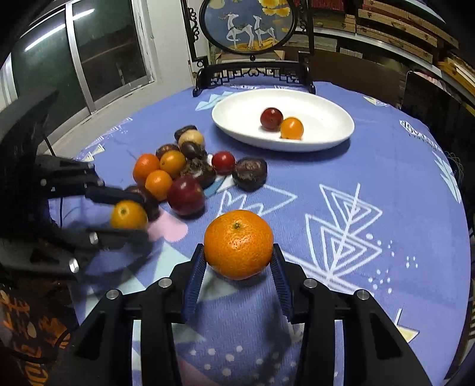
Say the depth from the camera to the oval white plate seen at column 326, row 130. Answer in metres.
0.277 metres
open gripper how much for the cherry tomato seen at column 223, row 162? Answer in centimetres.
3.0 centimetres
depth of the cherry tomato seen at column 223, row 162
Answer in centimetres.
21.8 centimetres
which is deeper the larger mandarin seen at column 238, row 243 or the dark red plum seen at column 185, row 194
the dark red plum
